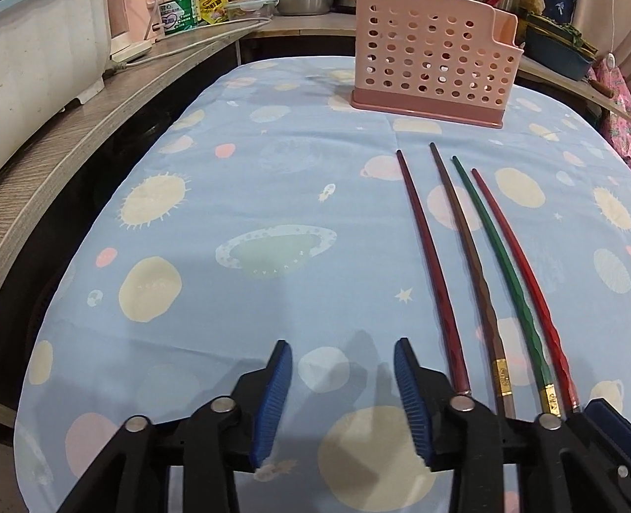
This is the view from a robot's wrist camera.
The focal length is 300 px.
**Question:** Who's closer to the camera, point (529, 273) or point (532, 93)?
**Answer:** point (529, 273)

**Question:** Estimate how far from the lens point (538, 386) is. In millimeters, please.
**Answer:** 120 millimeters

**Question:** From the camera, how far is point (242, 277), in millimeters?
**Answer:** 175 millimeters

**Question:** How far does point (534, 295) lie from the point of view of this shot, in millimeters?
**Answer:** 153 millimeters

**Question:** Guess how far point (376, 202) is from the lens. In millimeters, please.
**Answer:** 209 millimeters

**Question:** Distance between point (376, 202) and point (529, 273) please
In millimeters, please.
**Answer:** 117 millimeters

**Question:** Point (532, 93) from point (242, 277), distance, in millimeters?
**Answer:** 611 millimeters

